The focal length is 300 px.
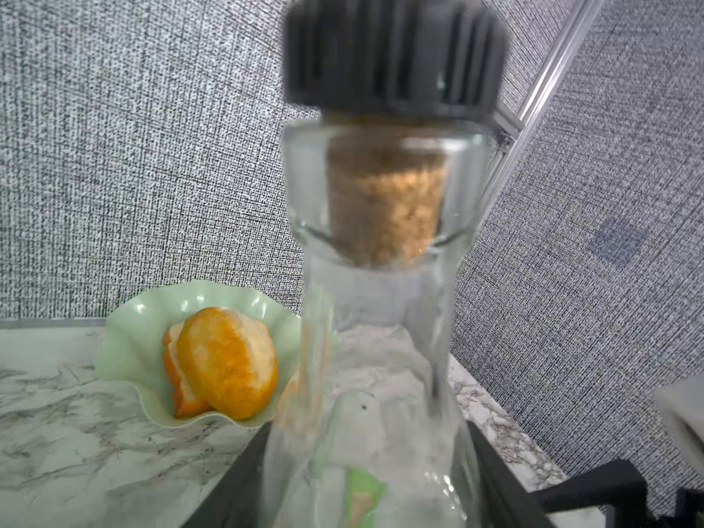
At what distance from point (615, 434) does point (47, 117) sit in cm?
85.3

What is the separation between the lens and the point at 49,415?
0.896ft

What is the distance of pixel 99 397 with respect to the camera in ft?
0.989

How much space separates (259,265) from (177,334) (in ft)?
0.573

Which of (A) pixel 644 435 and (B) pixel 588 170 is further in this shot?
(B) pixel 588 170

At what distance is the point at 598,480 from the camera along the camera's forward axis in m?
0.158

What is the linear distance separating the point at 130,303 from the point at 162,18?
278 millimetres

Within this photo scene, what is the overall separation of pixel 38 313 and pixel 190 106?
29.3 centimetres

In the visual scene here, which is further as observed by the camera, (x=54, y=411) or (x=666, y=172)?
(x=666, y=172)

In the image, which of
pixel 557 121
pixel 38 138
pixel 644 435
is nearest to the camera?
pixel 38 138

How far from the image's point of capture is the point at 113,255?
15.06 inches

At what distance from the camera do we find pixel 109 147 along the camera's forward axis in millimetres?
334

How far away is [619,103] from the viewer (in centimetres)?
51.3

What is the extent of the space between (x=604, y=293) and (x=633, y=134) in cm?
26.0

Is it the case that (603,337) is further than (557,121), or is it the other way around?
(557,121)

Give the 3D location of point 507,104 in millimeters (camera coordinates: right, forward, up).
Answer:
(320, 602, 306)

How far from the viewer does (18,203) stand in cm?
32.0

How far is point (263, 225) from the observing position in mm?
469

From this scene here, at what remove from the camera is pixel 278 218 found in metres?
0.476

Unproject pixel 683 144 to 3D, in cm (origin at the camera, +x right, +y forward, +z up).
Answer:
(51.9, 44.6, 17.7)

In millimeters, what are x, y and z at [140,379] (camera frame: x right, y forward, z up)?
(-206, 293, -105)

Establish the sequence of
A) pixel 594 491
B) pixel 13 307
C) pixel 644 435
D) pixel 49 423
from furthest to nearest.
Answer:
pixel 644 435 > pixel 13 307 > pixel 49 423 > pixel 594 491

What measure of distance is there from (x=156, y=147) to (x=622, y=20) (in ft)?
2.589
